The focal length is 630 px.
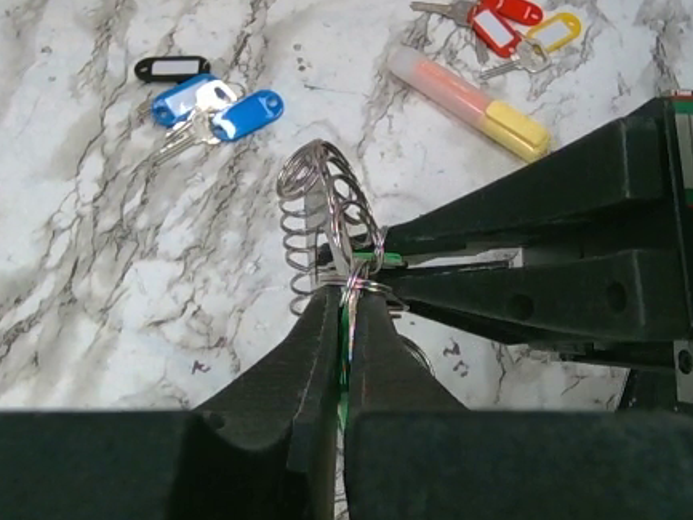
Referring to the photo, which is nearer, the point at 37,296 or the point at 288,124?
the point at 37,296

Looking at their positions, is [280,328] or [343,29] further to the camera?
[343,29]

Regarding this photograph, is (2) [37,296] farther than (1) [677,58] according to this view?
No

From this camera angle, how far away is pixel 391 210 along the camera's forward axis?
37.9 centimetres

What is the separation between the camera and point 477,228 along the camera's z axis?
189mm

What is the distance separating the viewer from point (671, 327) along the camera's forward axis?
0.14m

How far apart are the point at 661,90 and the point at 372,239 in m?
0.33

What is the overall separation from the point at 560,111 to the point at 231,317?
0.833 ft

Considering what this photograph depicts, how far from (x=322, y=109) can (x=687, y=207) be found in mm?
291

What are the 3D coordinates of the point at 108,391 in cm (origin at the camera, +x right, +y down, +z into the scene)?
(-12.3, 6.7, 33.4)

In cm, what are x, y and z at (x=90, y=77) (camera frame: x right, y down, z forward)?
(-16.7, -11.9, 41.1)

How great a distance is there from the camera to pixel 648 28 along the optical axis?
445 millimetres

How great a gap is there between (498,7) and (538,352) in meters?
0.25

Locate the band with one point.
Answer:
[324,210]

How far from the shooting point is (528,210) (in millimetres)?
176

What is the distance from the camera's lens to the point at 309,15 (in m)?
0.44

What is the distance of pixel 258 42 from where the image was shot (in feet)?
1.40

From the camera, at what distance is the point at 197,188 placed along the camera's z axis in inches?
15.03
